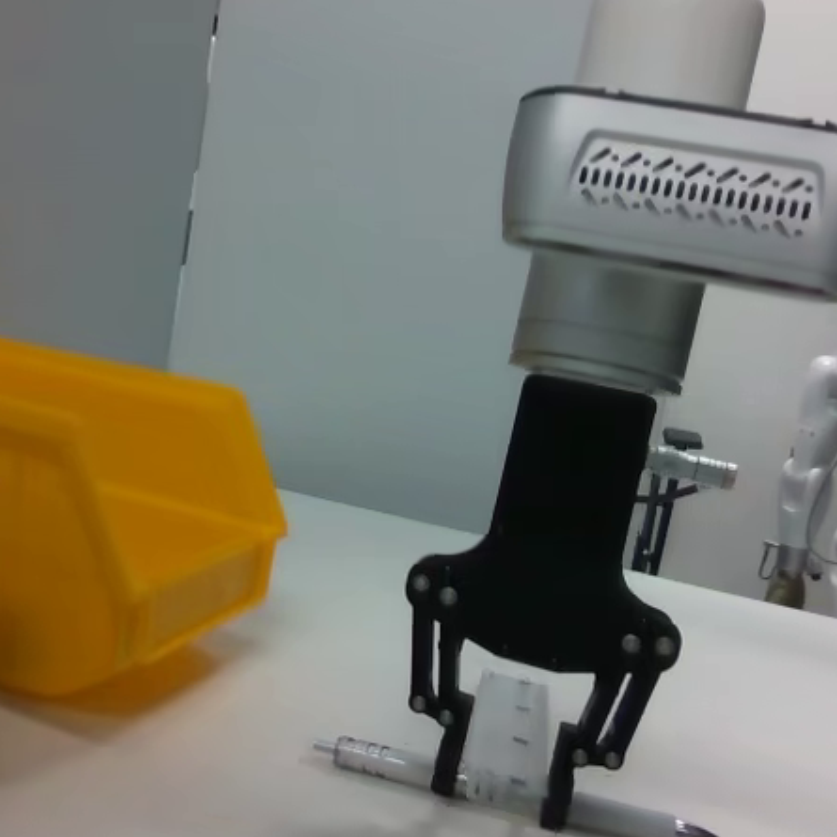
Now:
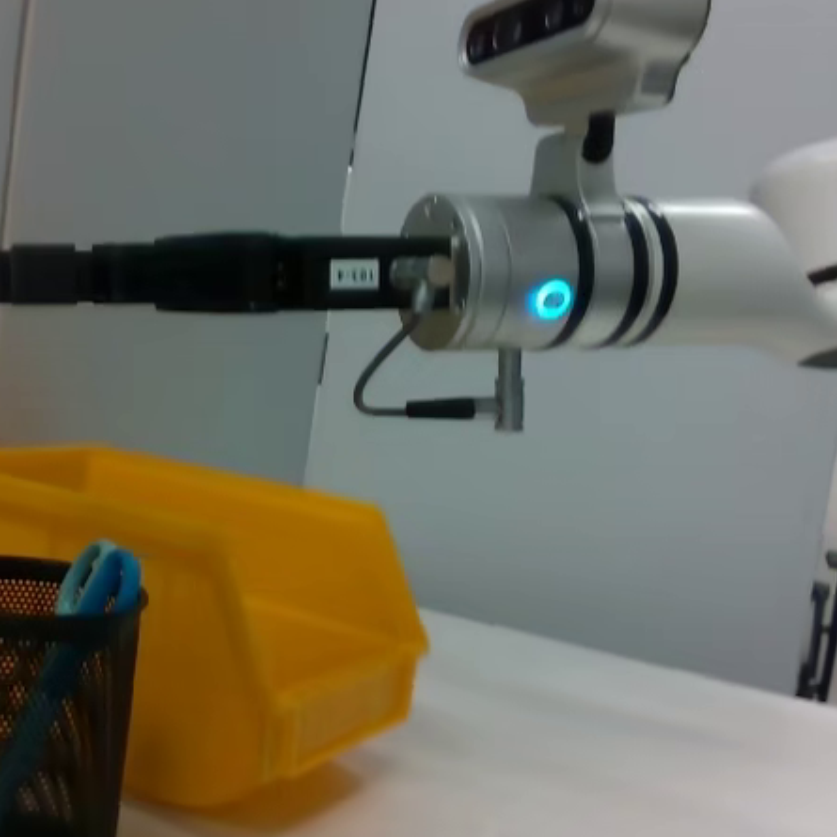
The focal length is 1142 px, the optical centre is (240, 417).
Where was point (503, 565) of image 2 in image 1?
[362, 448]
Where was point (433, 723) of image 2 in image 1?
[291, 603]
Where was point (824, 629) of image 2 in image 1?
[659, 501]
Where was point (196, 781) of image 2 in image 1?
[51, 669]
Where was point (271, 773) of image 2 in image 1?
[128, 659]
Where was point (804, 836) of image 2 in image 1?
hidden
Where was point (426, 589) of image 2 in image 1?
[287, 472]
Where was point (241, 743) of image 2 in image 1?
[97, 631]
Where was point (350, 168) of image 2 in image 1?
[214, 39]
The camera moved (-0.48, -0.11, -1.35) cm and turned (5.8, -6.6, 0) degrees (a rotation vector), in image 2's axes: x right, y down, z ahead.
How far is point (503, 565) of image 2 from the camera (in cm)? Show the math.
In image 1: (362, 448)
Lens distortion: small
Corrected for the turn = (362, 448) rotated by (-5.8, 6.6, 0) degrees = (499, 566)
Shift in x = 499 − 503 = -4 px, too small to triangulate
Depth by eye ≈ 92.0 cm
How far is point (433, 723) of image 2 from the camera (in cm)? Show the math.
In image 1: (291, 603)
Lens distortion: small
Corrected for the turn = (291, 603) rotated by (-5.8, 6.6, 0) degrees = (427, 727)
Shift in x = 427 − 433 = -6 px, too small to triangulate
Depth by eye ≈ 62.2 cm
